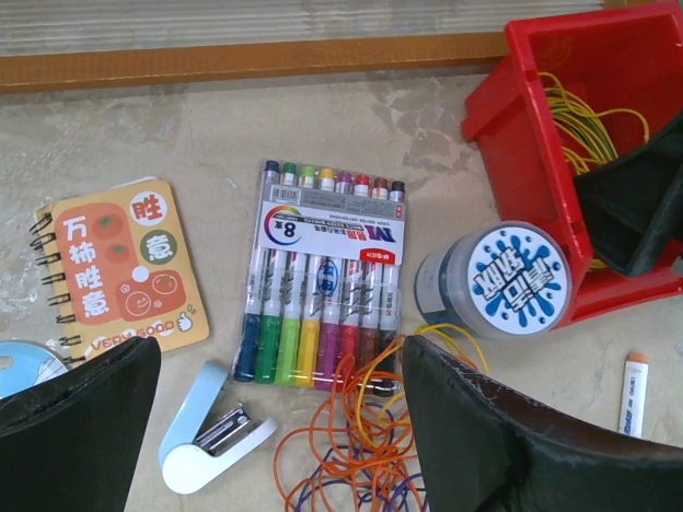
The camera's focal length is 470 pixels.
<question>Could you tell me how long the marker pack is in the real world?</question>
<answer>It measures roughly 0.140 m.</answer>
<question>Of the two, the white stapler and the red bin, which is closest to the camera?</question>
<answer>It's the white stapler.</answer>
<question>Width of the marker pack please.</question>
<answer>Probably around 0.096 m.</answer>
